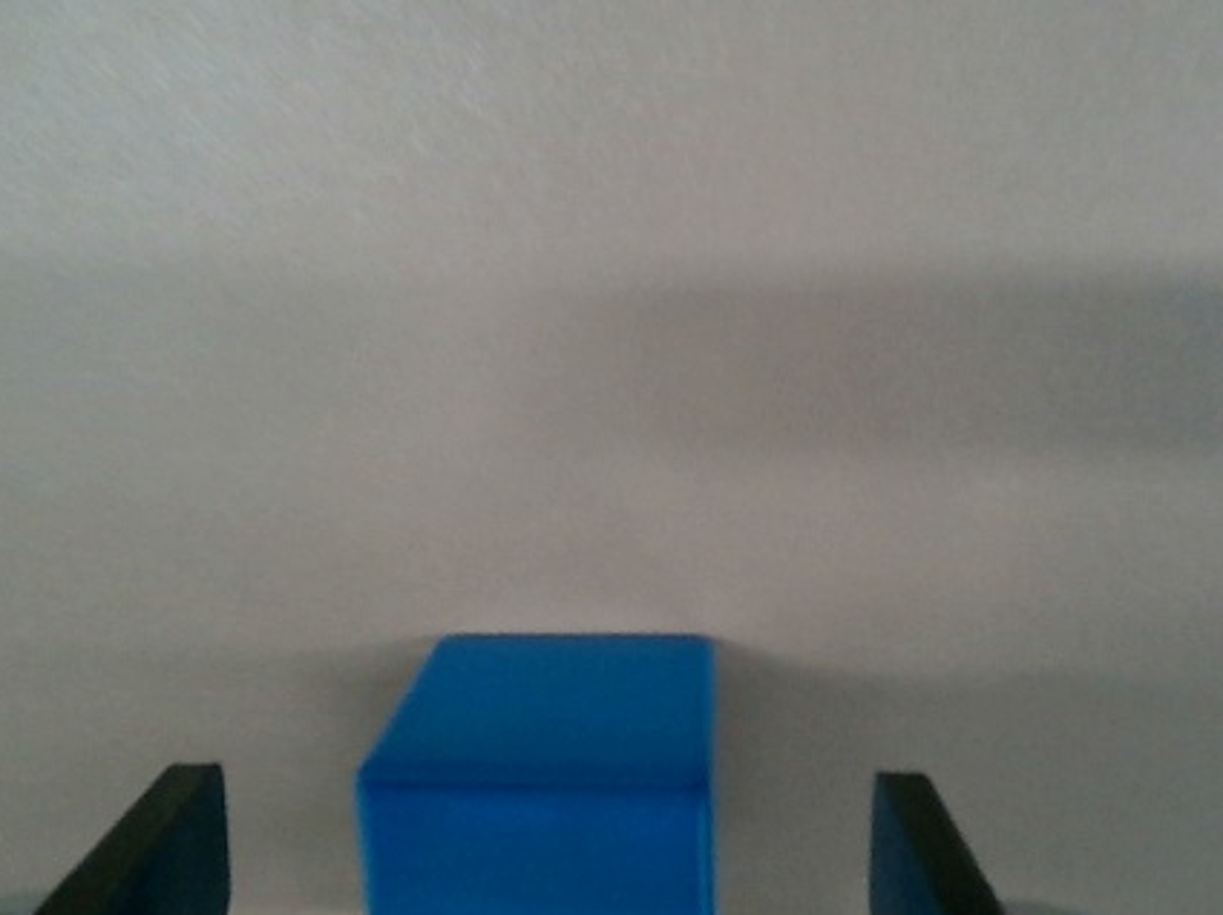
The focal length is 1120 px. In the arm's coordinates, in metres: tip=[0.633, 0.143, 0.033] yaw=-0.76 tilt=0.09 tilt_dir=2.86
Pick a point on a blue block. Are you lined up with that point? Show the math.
Blue block: pixel (545, 847)
Spot straight below the gripper: (561, 801)
Gap right in the image ≈ 0.000 m
Gap up in the image ≈ 0.003 m
Image right, in the arm's axes = (cos(yaw), sin(yaw)) = (cos(-0.76), sin(-0.76)) = (0.725, -0.689)
Image up, in the arm's axes = (-sin(yaw), cos(yaw)) = (0.689, 0.725)
Move = gap right × image right + gap up × image up = 0.000 × (0.725, -0.689) + 0.003 × (0.689, 0.725) = (0.002, 0.002) m
Target = tip + move = (0.633, 0.143) + (0.002, 0.002) = (0.635, 0.145) m
Distance to move = √(0.002² + 0.002²) = 0.003 m
Lined up (within 0.02 m)? 0.003 < 0.02, so yes
